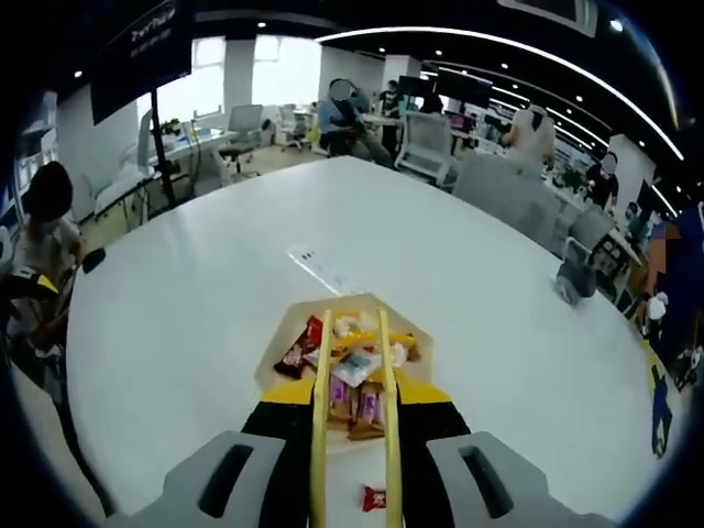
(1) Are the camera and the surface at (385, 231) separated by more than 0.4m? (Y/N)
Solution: Y
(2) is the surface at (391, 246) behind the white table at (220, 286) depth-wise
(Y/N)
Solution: Y
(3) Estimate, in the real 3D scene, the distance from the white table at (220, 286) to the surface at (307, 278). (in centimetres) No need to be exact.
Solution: 15cm
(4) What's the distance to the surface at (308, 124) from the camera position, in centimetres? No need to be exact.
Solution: 365cm
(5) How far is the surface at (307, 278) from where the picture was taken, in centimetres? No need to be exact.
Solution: 39cm
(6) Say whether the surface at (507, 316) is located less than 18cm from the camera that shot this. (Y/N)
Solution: N
